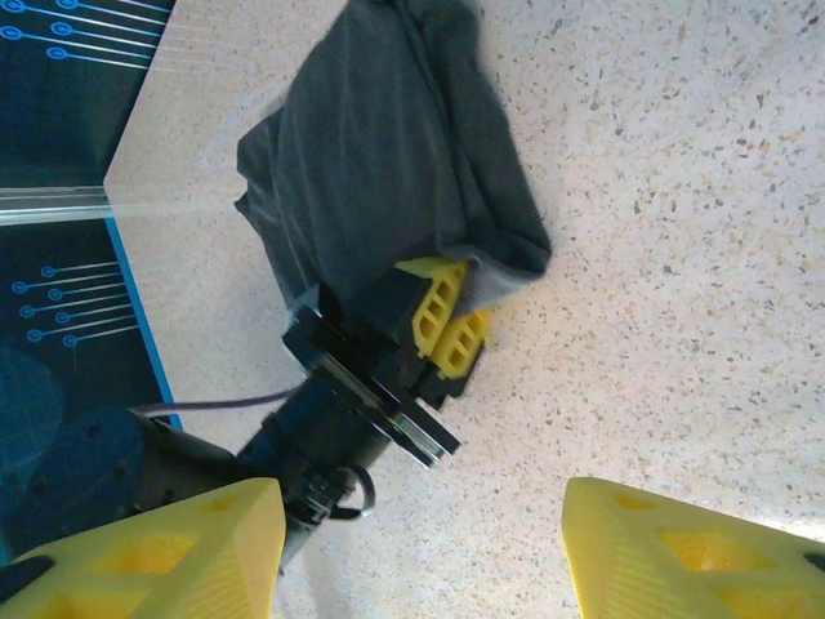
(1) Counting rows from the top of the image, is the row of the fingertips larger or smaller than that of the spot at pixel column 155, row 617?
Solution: The row number is smaller for the fingertips.
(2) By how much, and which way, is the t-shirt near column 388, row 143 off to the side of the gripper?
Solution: Approximately 1.8 cm left.
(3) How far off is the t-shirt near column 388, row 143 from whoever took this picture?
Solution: I'd say 29.9 cm.
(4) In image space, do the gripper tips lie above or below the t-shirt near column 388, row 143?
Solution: In the camera image, the gripper tips are below the t-shirt near column 388, row 143.
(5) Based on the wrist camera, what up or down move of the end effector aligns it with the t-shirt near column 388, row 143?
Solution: I'd say 3.1 cm up.
